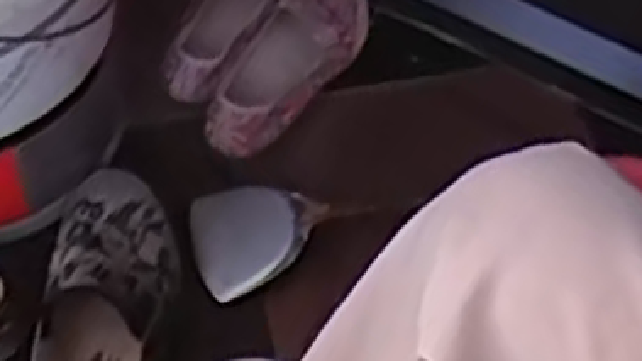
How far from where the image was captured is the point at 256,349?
88.5 cm

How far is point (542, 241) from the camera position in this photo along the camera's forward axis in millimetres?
436

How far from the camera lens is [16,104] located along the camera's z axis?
75.0cm

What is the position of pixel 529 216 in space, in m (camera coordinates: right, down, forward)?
(0.080, 0.014, 0.444)

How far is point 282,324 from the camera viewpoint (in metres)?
0.901

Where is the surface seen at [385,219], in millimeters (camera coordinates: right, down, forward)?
(52, 31, 919)

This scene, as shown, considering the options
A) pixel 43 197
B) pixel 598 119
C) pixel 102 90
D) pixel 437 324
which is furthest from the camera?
pixel 598 119

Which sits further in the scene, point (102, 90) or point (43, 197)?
point (102, 90)

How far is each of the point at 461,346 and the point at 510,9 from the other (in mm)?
622

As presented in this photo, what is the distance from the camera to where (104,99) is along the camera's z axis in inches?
37.58

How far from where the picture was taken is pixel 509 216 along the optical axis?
447mm

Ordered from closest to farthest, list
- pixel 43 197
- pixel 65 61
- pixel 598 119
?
pixel 65 61 < pixel 43 197 < pixel 598 119

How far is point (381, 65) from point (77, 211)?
340 millimetres

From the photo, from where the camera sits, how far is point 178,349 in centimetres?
84.5

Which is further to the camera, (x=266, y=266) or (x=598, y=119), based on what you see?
(x=598, y=119)

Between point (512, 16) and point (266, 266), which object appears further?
point (512, 16)

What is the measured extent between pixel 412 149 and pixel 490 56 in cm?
12.3

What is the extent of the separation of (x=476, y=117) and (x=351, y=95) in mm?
120

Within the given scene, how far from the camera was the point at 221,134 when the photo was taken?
0.929 metres

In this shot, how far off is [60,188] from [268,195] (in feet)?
0.554

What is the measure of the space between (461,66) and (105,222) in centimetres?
37.3

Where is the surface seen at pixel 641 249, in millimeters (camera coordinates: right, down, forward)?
(116, 25, 422)

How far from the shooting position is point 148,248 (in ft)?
2.856
